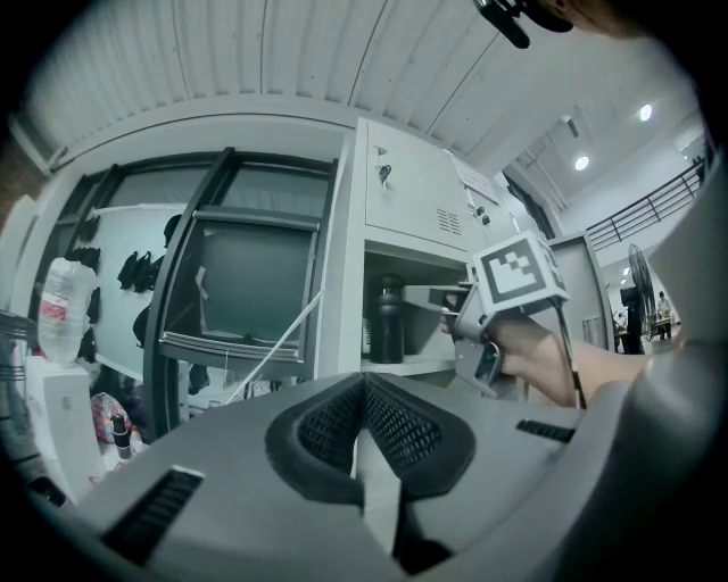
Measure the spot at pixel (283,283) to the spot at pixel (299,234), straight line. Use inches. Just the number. 14.4
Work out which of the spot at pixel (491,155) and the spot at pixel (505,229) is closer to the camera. spot at pixel (505,229)
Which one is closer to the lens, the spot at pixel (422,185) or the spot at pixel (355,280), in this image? spot at pixel (355,280)
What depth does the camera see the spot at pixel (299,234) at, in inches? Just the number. 45.4
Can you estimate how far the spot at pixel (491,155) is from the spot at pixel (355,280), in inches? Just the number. 85.2
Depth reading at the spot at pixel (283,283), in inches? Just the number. 42.9
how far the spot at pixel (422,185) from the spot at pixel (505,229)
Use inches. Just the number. 15.1
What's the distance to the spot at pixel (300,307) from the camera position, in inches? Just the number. 43.3
